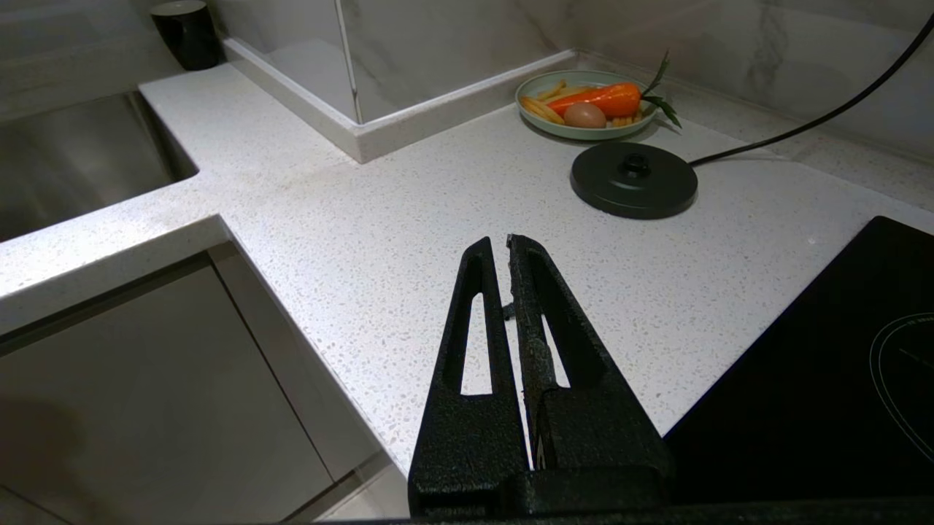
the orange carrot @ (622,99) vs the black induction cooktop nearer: The black induction cooktop
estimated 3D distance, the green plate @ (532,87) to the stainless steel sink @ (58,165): 82.3 cm
